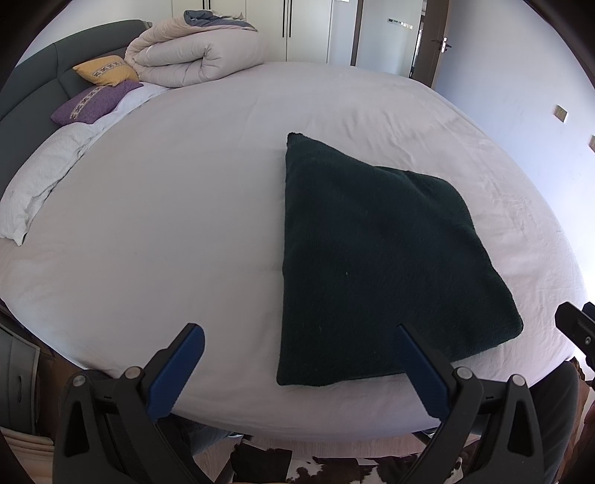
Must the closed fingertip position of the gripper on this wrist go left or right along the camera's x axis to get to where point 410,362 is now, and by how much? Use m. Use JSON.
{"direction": "right", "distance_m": 0.051}

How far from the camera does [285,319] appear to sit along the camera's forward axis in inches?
6.70

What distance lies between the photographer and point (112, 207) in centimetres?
27.0

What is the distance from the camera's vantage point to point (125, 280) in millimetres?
202

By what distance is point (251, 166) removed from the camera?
1.031 feet

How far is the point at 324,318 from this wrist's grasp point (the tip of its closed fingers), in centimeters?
4.1

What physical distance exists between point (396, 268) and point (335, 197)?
0.088 m

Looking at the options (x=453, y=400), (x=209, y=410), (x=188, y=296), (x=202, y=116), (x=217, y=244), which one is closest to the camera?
(x=453, y=400)

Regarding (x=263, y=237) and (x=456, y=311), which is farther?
(x=263, y=237)

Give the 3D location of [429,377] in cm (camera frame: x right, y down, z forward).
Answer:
(5.1, 4.7, 6.9)

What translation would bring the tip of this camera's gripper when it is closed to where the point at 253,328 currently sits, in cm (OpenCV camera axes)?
(-3.7, 2.6, 5.4)

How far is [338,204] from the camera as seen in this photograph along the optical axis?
0.691ft

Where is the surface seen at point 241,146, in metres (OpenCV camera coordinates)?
(-0.095, -0.188, 0.351)

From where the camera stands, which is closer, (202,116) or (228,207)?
(228,207)

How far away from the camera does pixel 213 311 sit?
0.190 metres

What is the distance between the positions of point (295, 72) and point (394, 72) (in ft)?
8.032

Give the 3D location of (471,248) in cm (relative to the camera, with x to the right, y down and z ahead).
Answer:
(18.7, -0.8, 19.3)

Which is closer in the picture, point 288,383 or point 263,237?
point 288,383

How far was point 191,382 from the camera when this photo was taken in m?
0.152

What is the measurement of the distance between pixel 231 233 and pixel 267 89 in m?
0.599

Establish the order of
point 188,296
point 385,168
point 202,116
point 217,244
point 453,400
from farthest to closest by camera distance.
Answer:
point 202,116 > point 385,168 > point 217,244 > point 188,296 > point 453,400

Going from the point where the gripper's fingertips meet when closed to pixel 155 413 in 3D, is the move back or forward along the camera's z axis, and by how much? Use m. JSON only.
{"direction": "back", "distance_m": 0.078}

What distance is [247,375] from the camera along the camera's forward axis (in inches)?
6.32

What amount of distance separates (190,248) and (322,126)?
35.3cm

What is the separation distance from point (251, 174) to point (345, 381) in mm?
278

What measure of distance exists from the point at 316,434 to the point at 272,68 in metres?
1.325

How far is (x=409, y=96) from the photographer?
0.639 meters
